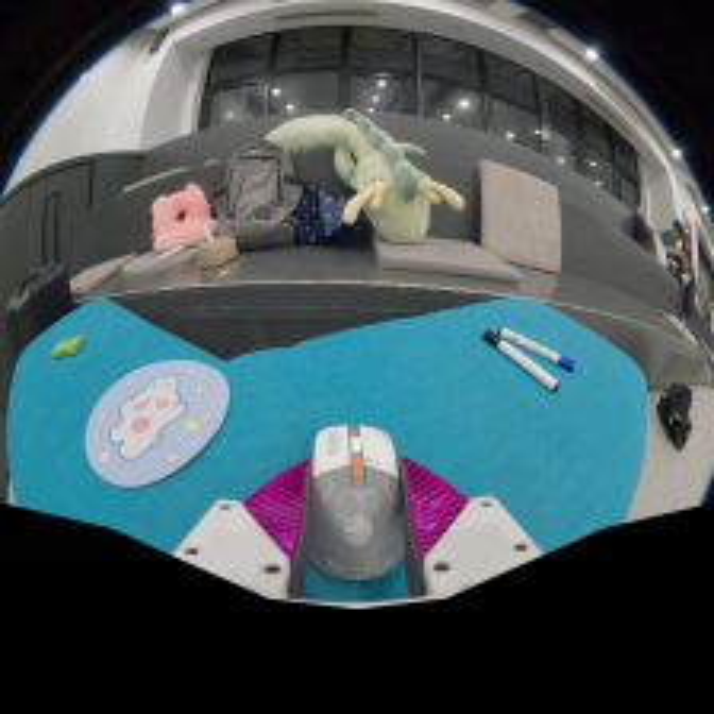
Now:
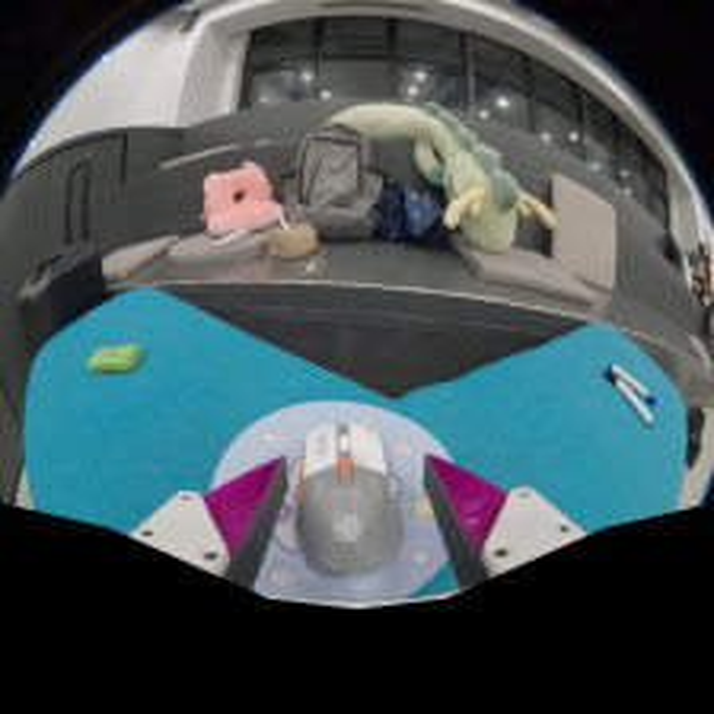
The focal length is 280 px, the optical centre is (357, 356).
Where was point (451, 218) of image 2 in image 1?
[349, 215]
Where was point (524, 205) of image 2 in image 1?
[432, 193]
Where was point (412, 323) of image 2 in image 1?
[303, 312]
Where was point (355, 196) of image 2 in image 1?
[274, 206]
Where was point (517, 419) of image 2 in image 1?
[324, 373]
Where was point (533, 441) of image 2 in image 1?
[331, 391]
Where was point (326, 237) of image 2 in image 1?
[250, 246]
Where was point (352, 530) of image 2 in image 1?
moved
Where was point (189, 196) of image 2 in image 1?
[143, 217]
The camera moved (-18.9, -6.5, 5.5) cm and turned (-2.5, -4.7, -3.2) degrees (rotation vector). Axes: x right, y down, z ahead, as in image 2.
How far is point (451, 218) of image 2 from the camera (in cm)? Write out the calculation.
In image 1: (349, 215)
Lens distortion: too large to triangulate
Depth ≈ 63.7 cm
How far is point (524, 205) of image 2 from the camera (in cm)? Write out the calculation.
In image 1: (432, 193)
Lens distortion: too large to triangulate
Depth ≈ 63.8 cm
